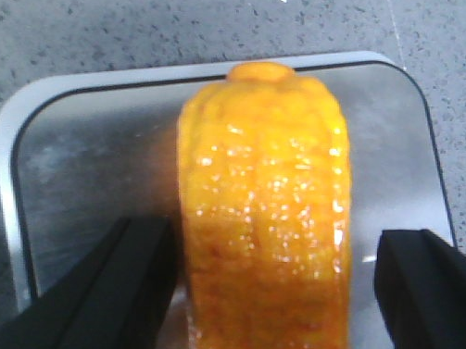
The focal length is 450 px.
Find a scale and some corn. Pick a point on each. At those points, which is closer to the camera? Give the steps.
Scale: at (84, 143), depth ~ 12.5 cm
Corn: at (263, 145), depth ~ 10.0 cm
Comparison: 10.0 < 12.5
Answer: corn
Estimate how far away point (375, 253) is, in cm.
15.3
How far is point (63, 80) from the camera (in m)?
0.14
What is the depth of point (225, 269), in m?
0.10
